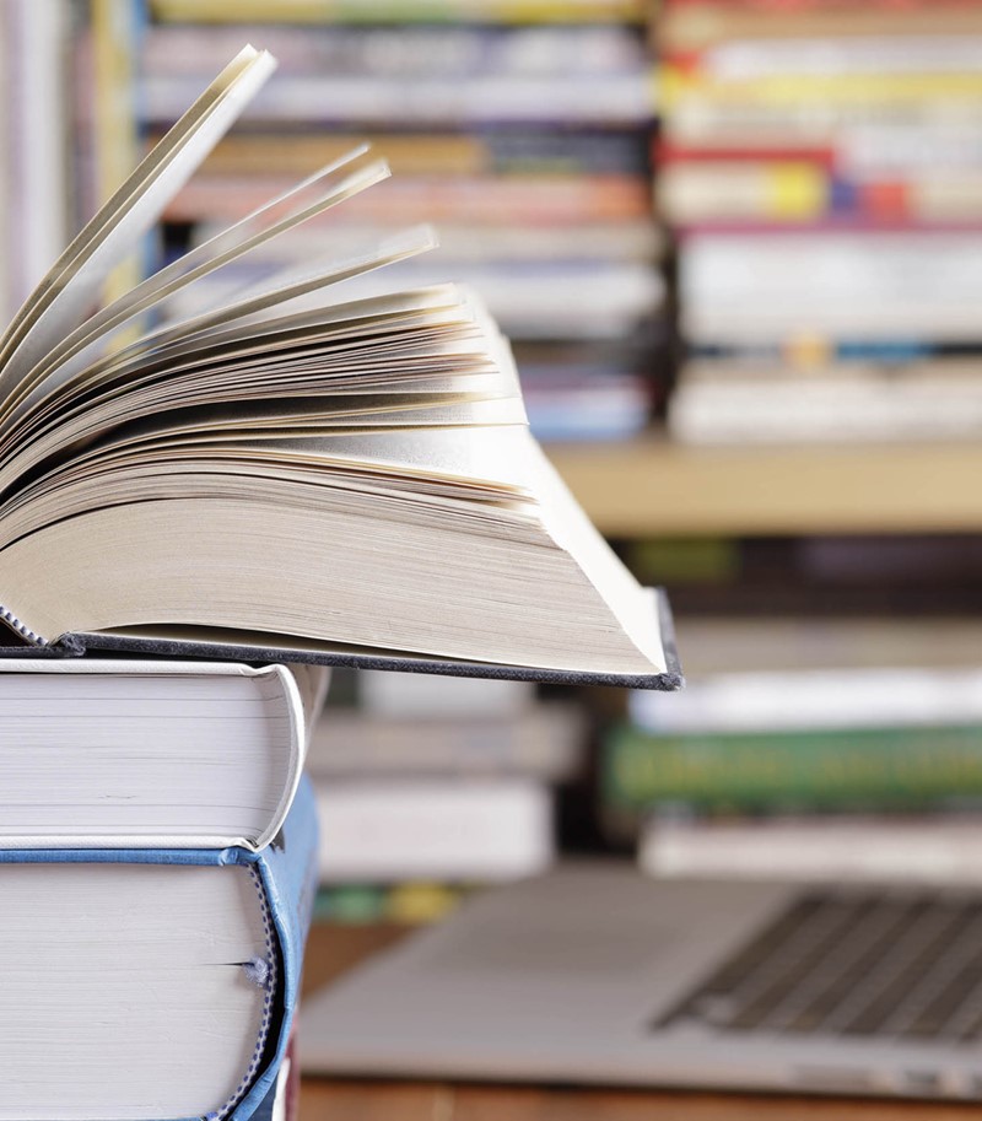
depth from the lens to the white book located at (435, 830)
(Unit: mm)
1082 millimetres from the camera.
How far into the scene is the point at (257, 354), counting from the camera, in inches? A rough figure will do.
Approximately 25 inches.
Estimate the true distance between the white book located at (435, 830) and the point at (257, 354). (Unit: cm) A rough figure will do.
Just about 48 centimetres.
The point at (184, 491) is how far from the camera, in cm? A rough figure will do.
The camera is 64 centimetres from the point at (184, 491).
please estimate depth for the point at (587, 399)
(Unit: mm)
Looks like 1053 millimetres.
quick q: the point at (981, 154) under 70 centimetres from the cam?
no
